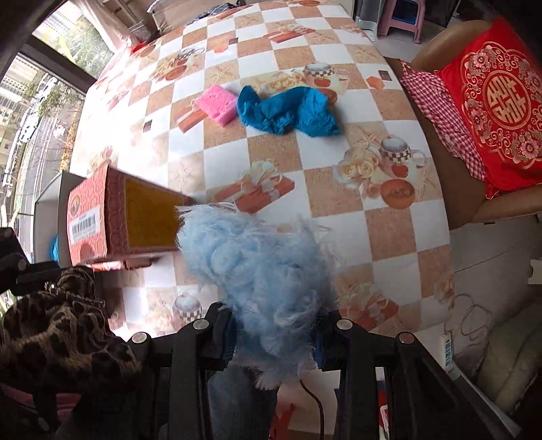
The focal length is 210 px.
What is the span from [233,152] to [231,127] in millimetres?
44

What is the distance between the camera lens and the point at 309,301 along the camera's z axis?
0.07m

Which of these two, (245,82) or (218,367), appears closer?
(218,367)

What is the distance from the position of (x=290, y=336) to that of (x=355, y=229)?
7.70 inches

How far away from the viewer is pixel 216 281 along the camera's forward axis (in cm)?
9.0

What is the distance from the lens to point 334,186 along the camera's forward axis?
24.8 centimetres

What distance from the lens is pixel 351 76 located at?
0.818 ft

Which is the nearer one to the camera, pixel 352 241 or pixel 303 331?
pixel 303 331

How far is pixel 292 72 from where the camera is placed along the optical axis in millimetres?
265

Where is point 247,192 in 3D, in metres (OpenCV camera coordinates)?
(-0.033, -0.050, 0.263)

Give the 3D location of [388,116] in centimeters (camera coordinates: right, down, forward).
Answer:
(16.9, -16.9, 23.8)

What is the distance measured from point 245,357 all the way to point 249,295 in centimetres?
3.3

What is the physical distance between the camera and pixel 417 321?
0.696ft

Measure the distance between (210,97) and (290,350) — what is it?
13.06 inches

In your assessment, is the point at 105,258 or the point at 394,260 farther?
the point at 394,260

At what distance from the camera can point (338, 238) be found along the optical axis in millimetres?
243

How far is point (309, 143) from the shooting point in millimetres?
255

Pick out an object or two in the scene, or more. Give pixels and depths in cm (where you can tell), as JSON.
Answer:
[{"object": "checkered tablecloth", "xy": [305, 162], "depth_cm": 25.5}, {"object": "red cushion", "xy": [494, 102]}, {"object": "red patterned box", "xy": [111, 216], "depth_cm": 12.9}, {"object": "pink sponge", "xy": [218, 105], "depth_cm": 25.7}, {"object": "fluffy light-blue cloth", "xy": [264, 267], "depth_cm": 8.0}, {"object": "crumpled blue cloth", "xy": [288, 112], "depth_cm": 24.6}]
